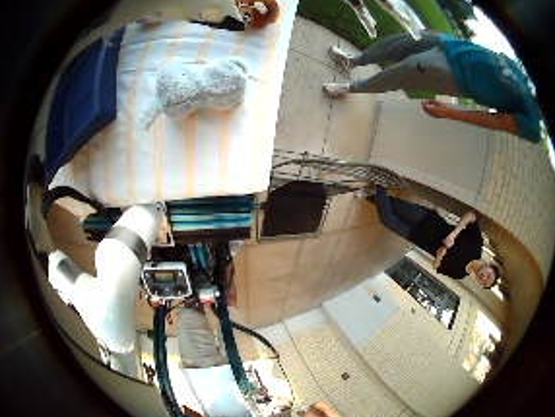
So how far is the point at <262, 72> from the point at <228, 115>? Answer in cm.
around 10.4 cm
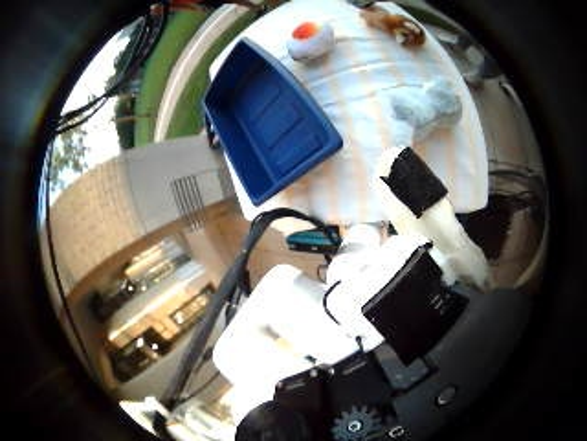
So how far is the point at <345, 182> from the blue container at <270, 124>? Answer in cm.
around 25.7 cm
